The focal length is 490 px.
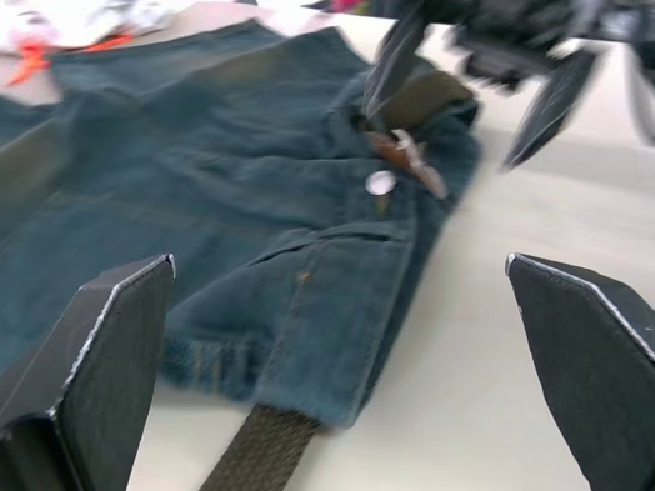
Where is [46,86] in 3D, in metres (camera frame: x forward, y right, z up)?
(0.503, -0.298, 0.168)

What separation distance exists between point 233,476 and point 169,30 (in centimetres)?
62.6

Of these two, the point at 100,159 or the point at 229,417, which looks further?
the point at 100,159

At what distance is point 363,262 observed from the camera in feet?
0.837

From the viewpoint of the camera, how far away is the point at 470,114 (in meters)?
0.398

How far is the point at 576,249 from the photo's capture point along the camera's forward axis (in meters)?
0.301

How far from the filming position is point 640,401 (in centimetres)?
6.6

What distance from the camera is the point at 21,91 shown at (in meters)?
0.492

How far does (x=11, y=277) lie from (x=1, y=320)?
0.034 meters

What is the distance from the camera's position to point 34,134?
0.378 metres

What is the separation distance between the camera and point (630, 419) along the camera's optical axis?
6.8 cm

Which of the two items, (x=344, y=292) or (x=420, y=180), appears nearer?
(x=344, y=292)

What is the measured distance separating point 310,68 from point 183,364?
402mm

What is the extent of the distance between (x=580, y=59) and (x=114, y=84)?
0.424 metres

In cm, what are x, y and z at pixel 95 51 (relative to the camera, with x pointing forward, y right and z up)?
(56.0, -27.3, 22.8)

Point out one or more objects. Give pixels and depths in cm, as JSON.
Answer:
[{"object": "braided belt", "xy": [248, 474], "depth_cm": 19.4}]

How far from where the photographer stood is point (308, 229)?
0.999 ft

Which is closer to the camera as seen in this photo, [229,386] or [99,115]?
[229,386]
